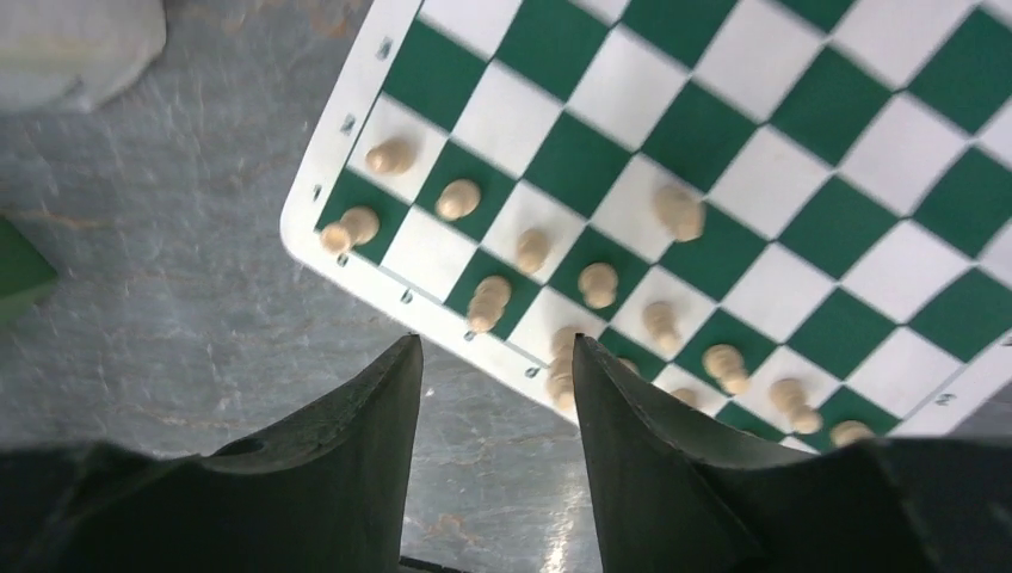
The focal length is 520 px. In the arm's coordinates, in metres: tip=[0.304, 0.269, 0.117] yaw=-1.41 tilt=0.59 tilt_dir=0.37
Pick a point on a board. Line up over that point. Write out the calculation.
Board: at (740, 156)
Spot straight below the gripper: (527, 262)
Gap right in the picture ≈ 0.091 m
Gap up in the picture ≈ 0.048 m
Picture right, in the arm's axes = (cos(yaw), sin(yaw)) = (cos(-1.41), sin(-1.41)) = (0.160, -0.987)
Picture up, in the arm's axes = (-sin(yaw), cos(yaw)) = (0.987, 0.160)
Move = gap right · picture right + gap up · picture up = 0.091 · (0.160, -0.987) + 0.048 · (0.987, 0.160) = (0.062, -0.082) m
Target = tip + move = (0.304, 0.269) + (0.062, -0.082) = (0.366, 0.187) m
Distance to move = √(0.062² + (-0.082)²) = 0.103 m
Lined up before the move (within 0.02 m)? 0.103 ≥ 0.02, so no
